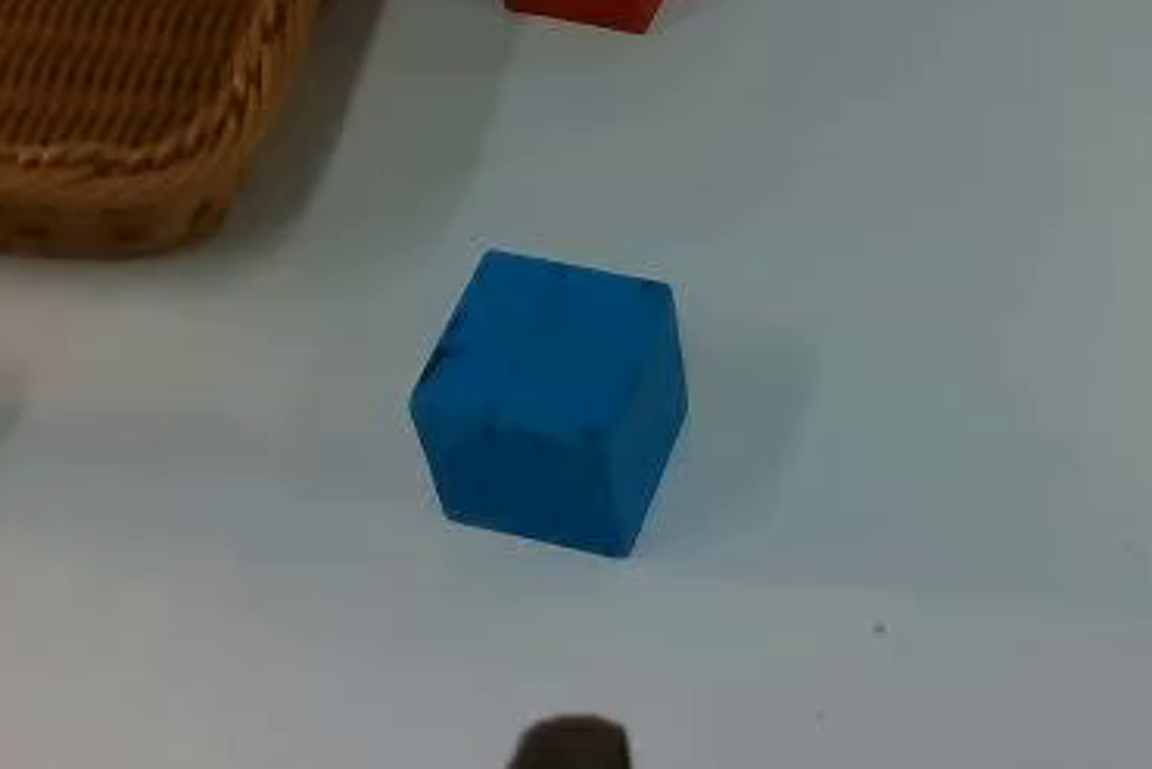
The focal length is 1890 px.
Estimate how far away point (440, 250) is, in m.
0.531
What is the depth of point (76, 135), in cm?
55.4
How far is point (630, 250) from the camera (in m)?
0.525
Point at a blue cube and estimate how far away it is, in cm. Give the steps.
Location: (552, 390)
Edge pixels: (518, 535), (580, 268)
Span in the image = √((580 − 518)² + (535 − 268)²) = 274 px
Real span ≈ 6.7 cm
Distance = focal length × real span / span in the image = 1890 × 6.7 / 274 = 46.2 cm
